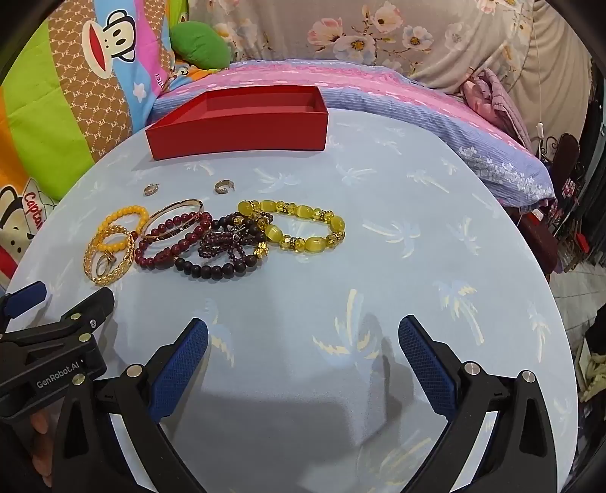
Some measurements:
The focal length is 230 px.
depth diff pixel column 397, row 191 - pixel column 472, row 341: 10.0 cm
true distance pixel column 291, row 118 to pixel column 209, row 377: 25.9 cm
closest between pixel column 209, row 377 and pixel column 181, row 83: pixel column 209, row 377
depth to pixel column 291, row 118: 23.6 cm
